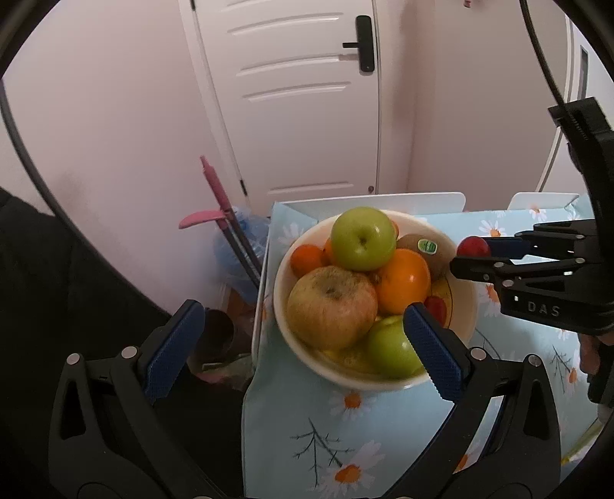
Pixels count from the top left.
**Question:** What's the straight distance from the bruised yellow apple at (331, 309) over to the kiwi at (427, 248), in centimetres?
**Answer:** 12.3 cm

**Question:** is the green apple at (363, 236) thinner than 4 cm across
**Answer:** nope

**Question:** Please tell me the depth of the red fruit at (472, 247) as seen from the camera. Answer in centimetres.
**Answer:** 15.3 cm

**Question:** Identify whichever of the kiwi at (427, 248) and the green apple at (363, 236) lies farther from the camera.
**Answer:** the kiwi

